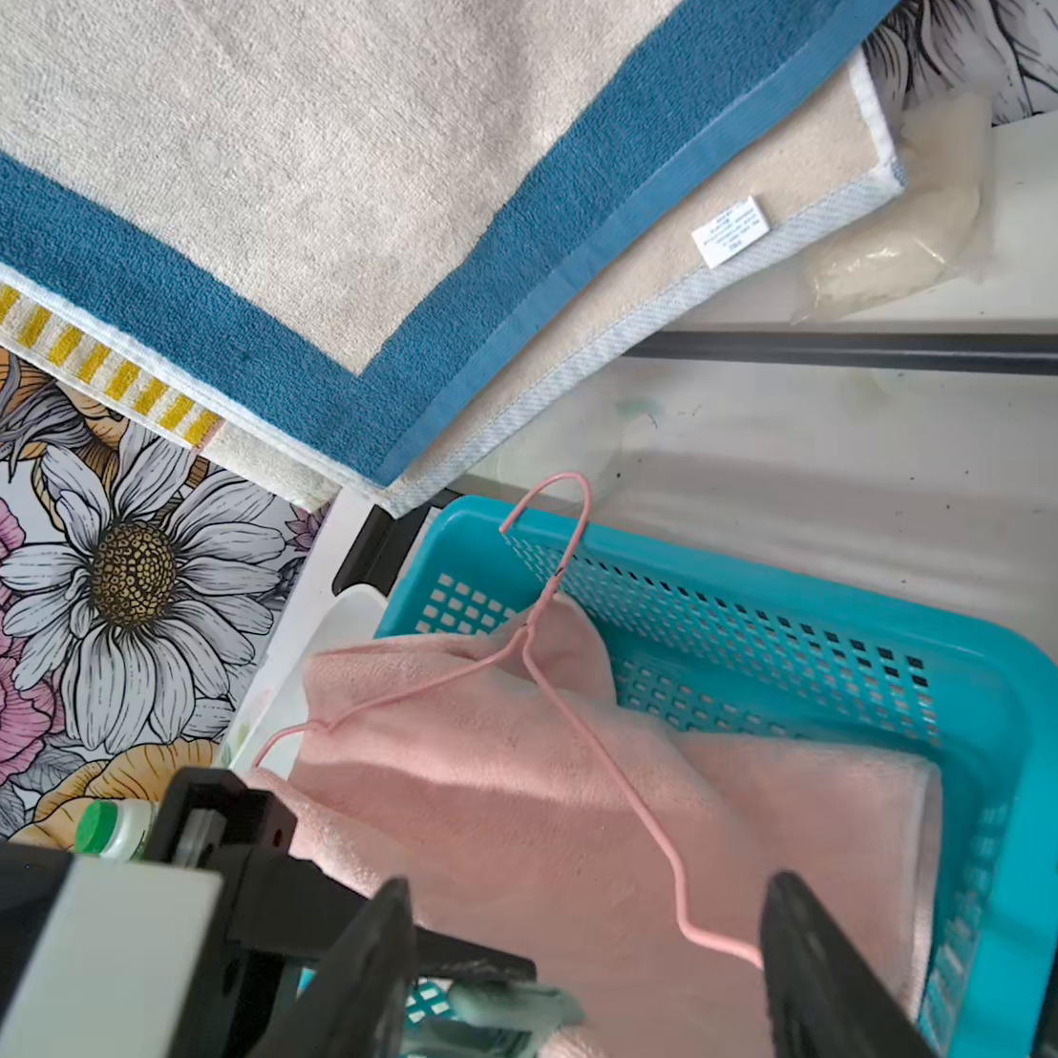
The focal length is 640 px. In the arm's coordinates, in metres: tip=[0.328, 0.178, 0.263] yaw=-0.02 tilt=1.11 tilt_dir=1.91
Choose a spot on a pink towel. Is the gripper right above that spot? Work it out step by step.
Pink towel: pixel (453, 790)
Spot straight below the gripper: (919, 927)
Offset right in the image: about -0.203 m
Offset up in the image: about 0.059 m
Image right, in the arm's axes = (cos(yaw), sin(yaw)) = (cos(-0.02), sin(-0.02)) = (1.000, -0.020)
Image up, in the arm's axes = (-sin(yaw), cos(yaw)) = (0.020, 1.000)
Move = offset right * image right + offset up * image up = -0.203 * (1.000, -0.020) + 0.059 * (0.020, 1.000) = (-0.202, 0.063) m
Target = tip + move = (0.328, 0.178) + (-0.202, 0.063) = (0.126, 0.241) m
Length of the move = sqrt((-0.202)^2 + 0.063^2) = 0.212 m
Lined up (within 0.02 m)? 0.212 >= 0.02, so no
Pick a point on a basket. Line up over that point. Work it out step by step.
Basket: pixel (746, 646)
Spot straight below the gripper: (919, 927)
Offset right in the image: about -0.050 m
Offset up in the image: about 0.114 m
Image right, in the arm's axes = (cos(yaw), sin(yaw)) = (cos(-0.02), sin(-0.02)) = (1.000, -0.020)
Image up, in the arm's axes = (-sin(yaw), cos(yaw)) = (0.020, 1.000)
Move = offset right * image right + offset up * image up = -0.050 * (1.000, -0.020) + 0.114 * (0.020, 1.000) = (-0.048, 0.115) m
Target = tip + move = (0.328, 0.178) + (-0.048, 0.115) = (0.280, 0.293) m
Length of the move = sqrt((-0.048)^2 + 0.115^2) = 0.125 m
Lined up before moving (within 0.02 m)? 0.125 >= 0.02, so no
